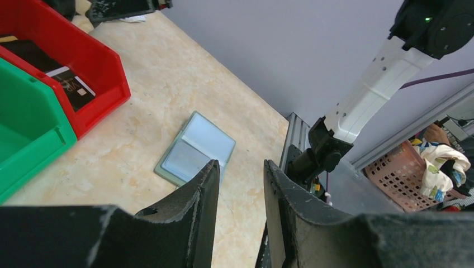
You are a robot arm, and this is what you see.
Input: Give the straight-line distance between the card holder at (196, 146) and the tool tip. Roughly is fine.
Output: 11 inches
